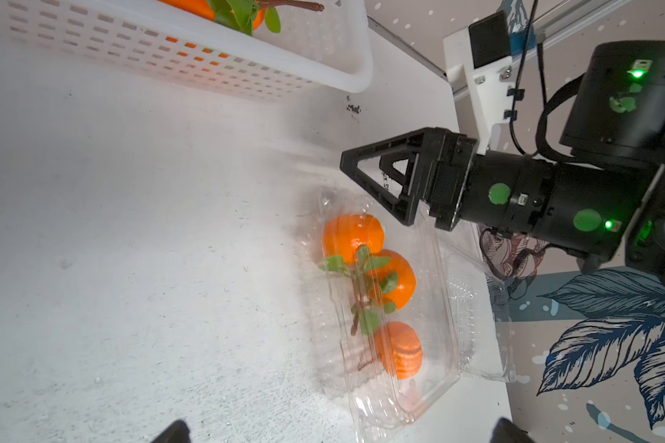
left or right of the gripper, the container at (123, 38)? left
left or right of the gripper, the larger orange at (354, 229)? right
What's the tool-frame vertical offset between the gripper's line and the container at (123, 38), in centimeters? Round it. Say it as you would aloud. up eleven centimetres
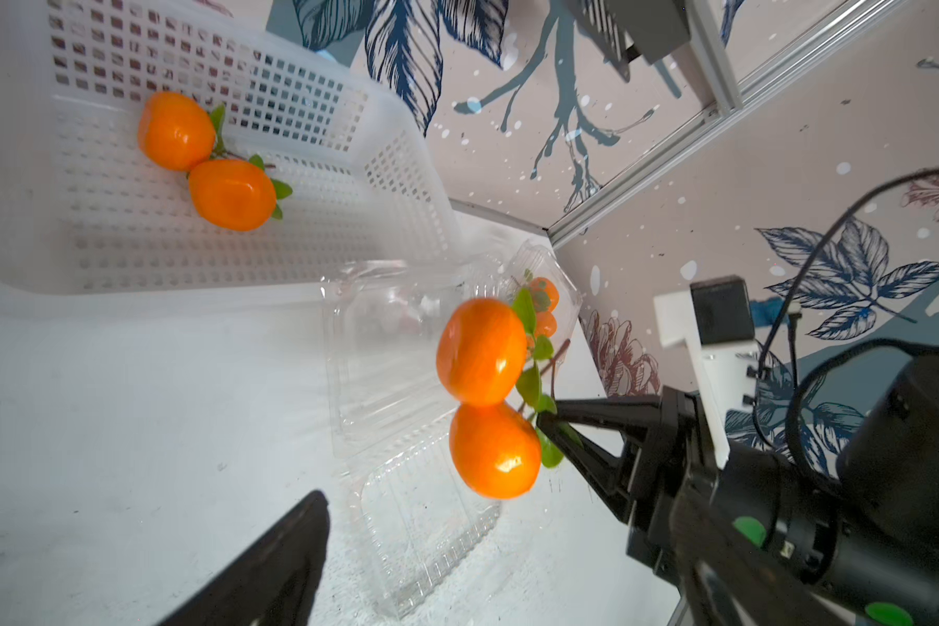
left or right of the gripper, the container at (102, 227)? left
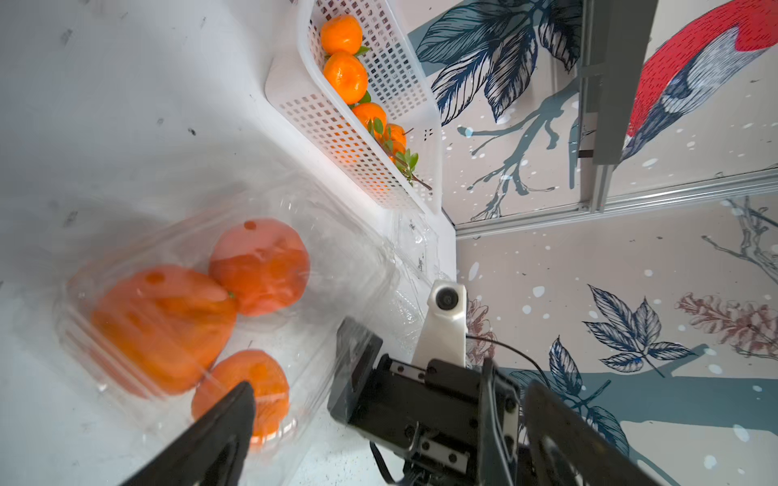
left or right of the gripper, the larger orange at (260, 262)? left
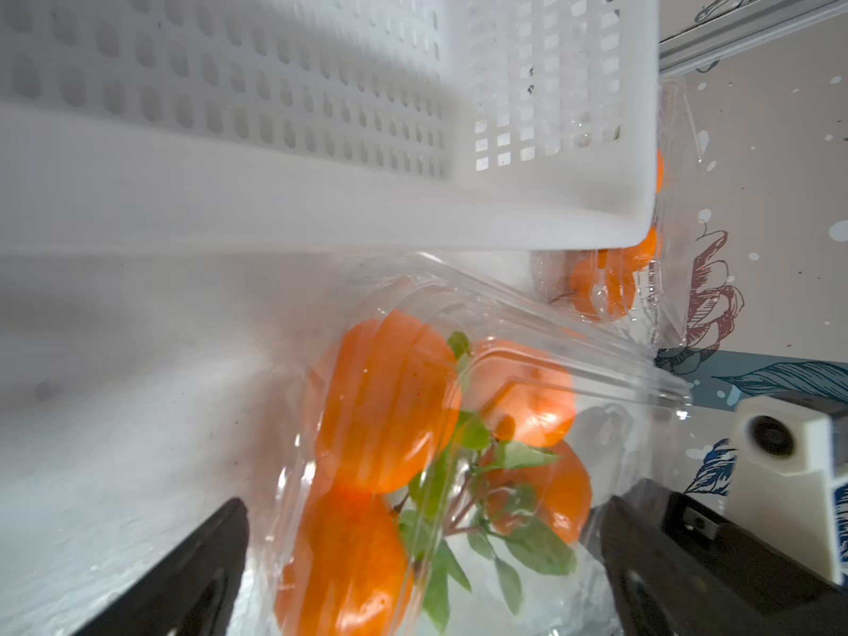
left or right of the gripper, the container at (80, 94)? left
